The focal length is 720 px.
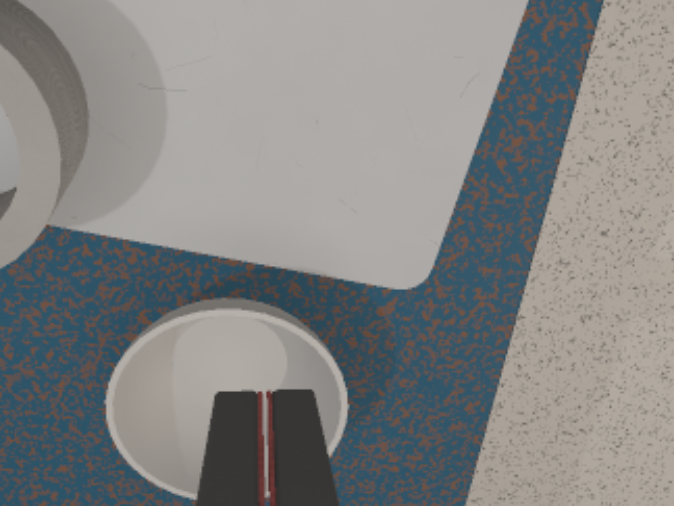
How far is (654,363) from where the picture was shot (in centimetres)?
120.1

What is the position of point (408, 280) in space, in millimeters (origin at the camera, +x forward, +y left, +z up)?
(331, -32, -12)

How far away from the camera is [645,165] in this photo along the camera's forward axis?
3.391ft

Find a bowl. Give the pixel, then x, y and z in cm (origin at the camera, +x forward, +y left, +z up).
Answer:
[204,363], at (33.6, 6.2, -5.1)

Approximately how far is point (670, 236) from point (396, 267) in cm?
89.2

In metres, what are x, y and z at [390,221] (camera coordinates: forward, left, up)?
(0.316, -0.023, 0.014)

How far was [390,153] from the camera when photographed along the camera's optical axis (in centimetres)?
30.1

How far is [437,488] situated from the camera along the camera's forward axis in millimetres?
394

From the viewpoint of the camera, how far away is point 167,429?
337 millimetres

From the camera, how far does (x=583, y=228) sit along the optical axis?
3.509 ft

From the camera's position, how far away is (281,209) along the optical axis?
0.31 meters

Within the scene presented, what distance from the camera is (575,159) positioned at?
3.335ft

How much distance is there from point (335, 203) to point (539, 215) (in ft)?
0.30
